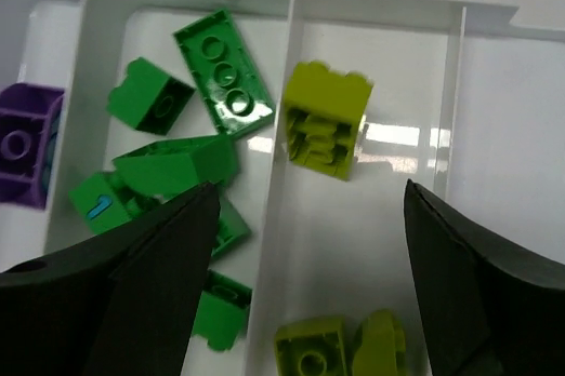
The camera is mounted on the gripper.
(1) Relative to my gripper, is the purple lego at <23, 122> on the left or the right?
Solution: left
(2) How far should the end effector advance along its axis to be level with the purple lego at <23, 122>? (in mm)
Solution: 52
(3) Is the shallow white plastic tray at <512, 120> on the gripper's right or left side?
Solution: right
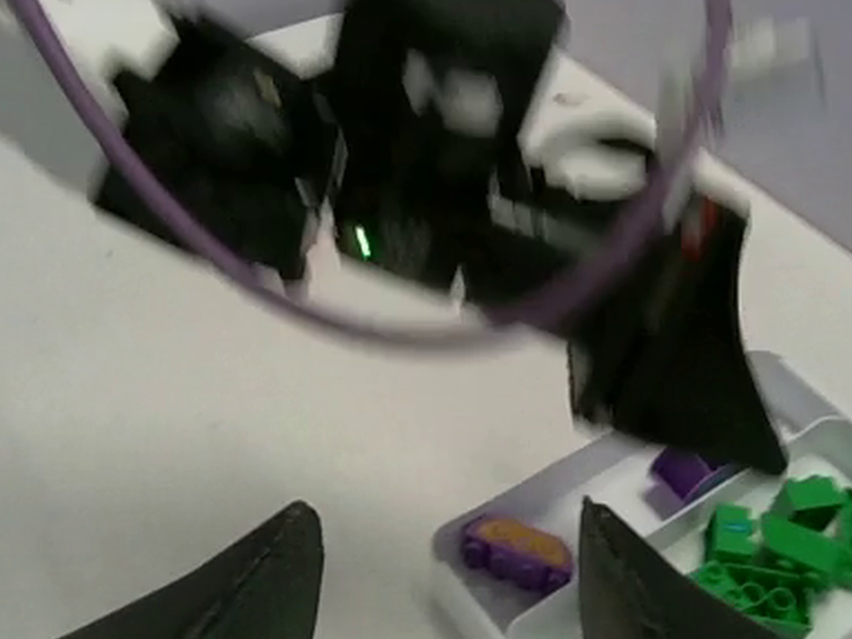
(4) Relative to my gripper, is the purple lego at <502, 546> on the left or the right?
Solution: right
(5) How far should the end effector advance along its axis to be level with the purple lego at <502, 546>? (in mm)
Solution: 166
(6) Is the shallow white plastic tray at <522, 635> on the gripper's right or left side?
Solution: right
